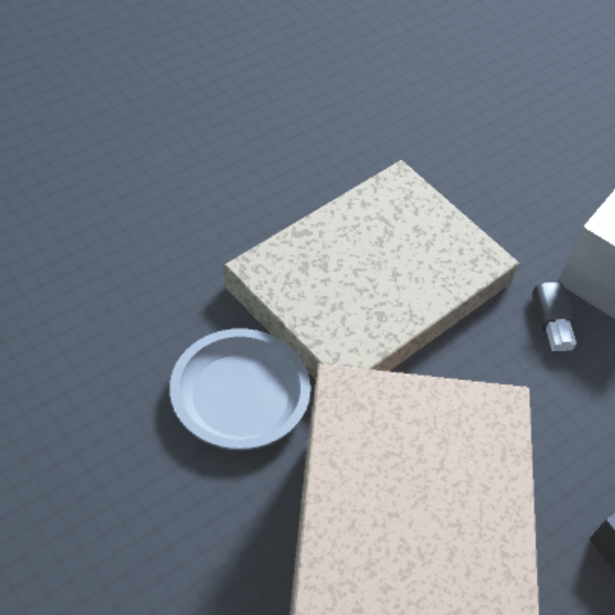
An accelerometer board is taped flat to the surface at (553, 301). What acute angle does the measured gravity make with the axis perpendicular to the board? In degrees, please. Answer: Roughly 2°
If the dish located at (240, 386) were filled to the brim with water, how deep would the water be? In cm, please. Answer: Roughly 0.8 centimetres
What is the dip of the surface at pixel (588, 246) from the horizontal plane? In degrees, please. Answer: Roughly 90°
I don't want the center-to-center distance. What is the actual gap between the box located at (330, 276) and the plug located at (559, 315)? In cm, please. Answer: Roughly 1.3 centimetres
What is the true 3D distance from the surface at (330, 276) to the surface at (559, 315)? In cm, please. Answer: Roughly 12.5 centimetres
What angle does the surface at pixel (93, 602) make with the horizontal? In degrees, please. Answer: Roughly 0°
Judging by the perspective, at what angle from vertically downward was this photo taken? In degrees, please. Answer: Roughly 36°
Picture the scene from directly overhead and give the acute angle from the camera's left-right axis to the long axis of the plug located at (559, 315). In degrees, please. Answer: Roughly 84°
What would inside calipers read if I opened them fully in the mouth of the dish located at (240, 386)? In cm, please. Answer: Roughly 5.9 centimetres
